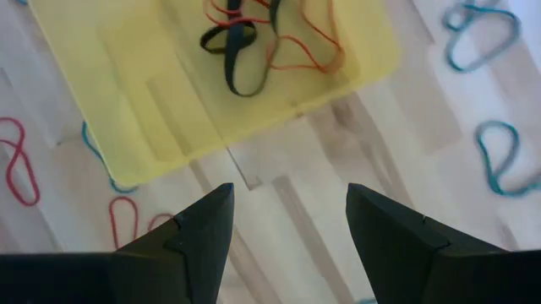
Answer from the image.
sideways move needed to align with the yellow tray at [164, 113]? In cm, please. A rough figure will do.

left 12 cm

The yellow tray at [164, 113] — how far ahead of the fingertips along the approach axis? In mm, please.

roughly 187 mm

